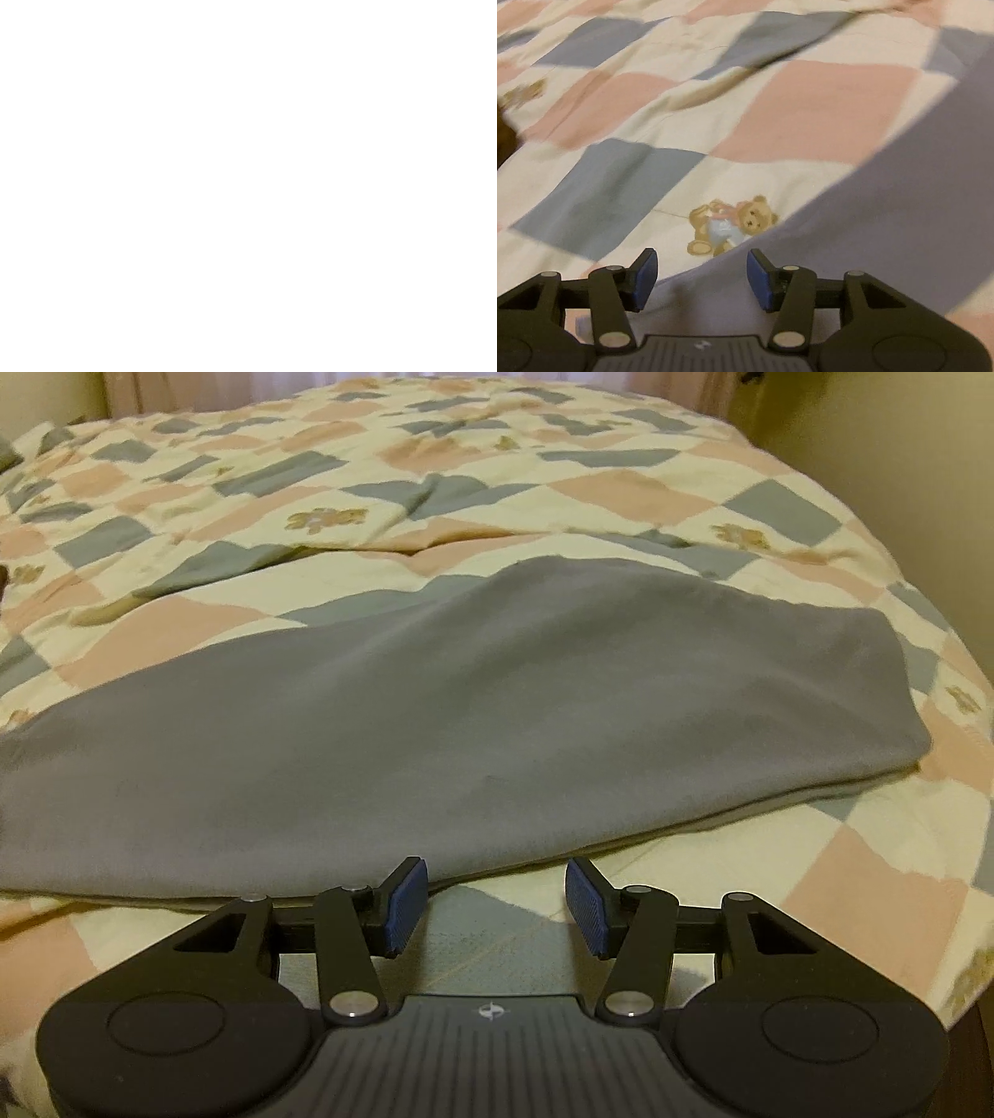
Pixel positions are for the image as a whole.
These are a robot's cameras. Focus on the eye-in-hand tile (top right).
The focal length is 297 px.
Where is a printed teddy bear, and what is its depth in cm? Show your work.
Location: (732, 225)
Edge pixels: (694, 237), (767, 201)
Size in the image = √((767 − 694)² + (237 − 201)²) = 81 px
Real size ≈ 6.6 cm
Depth = focal length × real size ÷ size in the image = 297 × 6.6 ÷ 81 = 24.2 cm
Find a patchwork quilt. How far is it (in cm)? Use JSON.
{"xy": [637, 95], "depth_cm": 33.0}
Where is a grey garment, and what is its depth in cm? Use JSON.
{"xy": [927, 216], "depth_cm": 18.4}
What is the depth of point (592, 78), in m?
0.36
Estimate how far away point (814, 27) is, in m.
0.30
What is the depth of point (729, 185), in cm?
25.3
